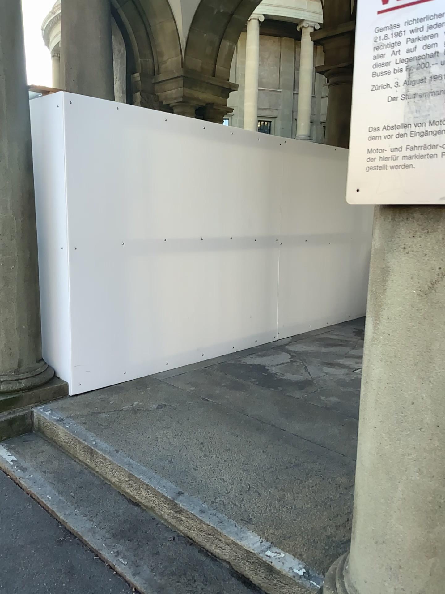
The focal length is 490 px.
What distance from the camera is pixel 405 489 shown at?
4.25ft

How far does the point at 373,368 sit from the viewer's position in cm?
137

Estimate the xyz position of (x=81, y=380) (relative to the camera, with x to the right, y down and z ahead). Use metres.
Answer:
(-1.03, 0.66, 3.62)

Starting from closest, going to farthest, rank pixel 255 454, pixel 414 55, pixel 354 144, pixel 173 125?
pixel 414 55
pixel 354 144
pixel 255 454
pixel 173 125

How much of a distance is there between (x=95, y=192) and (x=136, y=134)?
0.57m

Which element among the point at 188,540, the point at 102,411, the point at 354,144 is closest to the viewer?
the point at 354,144

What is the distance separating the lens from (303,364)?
14.4 ft

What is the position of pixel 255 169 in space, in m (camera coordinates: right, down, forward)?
(0.32, -1.16, 4.74)

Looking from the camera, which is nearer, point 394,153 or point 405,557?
point 394,153

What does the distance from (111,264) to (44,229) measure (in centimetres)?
53

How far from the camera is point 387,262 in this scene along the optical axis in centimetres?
129

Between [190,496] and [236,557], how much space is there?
0.38 metres

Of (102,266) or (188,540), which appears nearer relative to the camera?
(188,540)

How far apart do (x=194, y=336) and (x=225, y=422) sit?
1327 mm

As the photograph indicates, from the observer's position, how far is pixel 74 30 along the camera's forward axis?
344 centimetres

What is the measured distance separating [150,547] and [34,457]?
3.77 feet

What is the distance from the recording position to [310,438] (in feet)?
9.74

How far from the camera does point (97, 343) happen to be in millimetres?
3684

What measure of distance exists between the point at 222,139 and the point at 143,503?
3094 millimetres

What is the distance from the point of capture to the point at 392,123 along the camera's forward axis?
119cm

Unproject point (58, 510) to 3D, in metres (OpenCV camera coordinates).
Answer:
(-0.84, 1.13, 2.52)

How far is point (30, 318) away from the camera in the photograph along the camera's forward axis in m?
3.47

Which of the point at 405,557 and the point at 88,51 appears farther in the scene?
the point at 88,51
